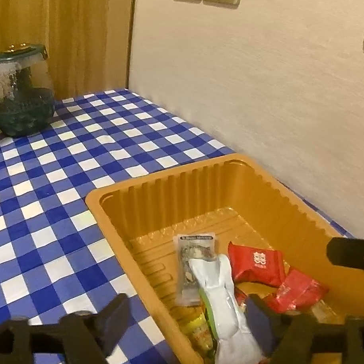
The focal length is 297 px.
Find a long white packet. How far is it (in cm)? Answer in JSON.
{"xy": [230, 318], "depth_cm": 24.1}
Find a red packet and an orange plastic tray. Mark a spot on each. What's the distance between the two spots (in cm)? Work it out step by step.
Red packet: pixel (255, 265), depth ≈ 29.7 cm
Orange plastic tray: pixel (165, 179), depth ≈ 32.4 cm
Difference in the image plane ≈ 13.1 cm
Depth difference = 32.4 - 29.7 = 2.7 cm
Total distance = sqrt(difference in the image plane^2 + depth difference^2) = sqrt(13.1^2 + 2.7^2) = 13.4 cm
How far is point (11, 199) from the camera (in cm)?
35.8
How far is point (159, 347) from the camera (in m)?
0.25
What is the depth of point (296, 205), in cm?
31.6
